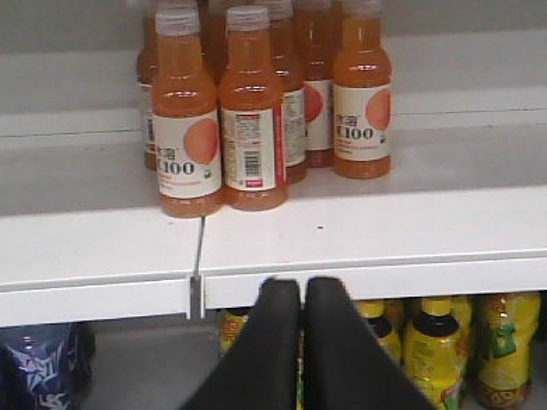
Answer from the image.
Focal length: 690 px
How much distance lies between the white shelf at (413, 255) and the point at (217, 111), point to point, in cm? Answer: It's about 23.1 cm.
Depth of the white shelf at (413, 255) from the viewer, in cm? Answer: Approximately 60.1 cm.
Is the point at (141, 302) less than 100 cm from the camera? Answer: Yes
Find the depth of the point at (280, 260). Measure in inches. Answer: The point at (280, 260) sits about 23.7 in away.
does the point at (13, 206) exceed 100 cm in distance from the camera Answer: No
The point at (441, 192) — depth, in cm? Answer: It's about 71.7 cm away.
